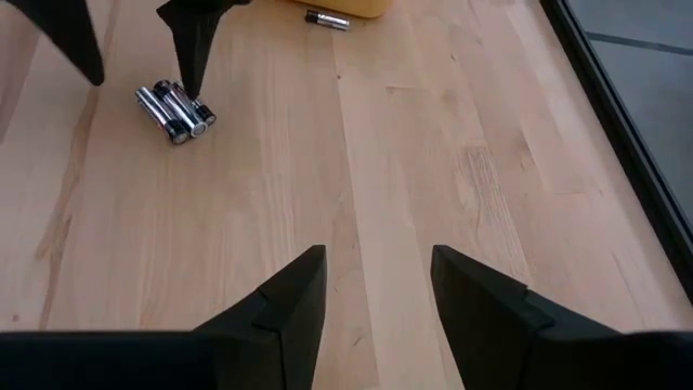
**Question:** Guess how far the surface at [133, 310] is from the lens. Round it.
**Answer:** Around 21 centimeters.

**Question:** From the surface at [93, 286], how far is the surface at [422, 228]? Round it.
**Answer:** Around 22 centimeters.

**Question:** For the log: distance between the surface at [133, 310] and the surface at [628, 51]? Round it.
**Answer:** Around 298 centimeters.

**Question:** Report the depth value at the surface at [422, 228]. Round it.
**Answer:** Around 28 centimeters.

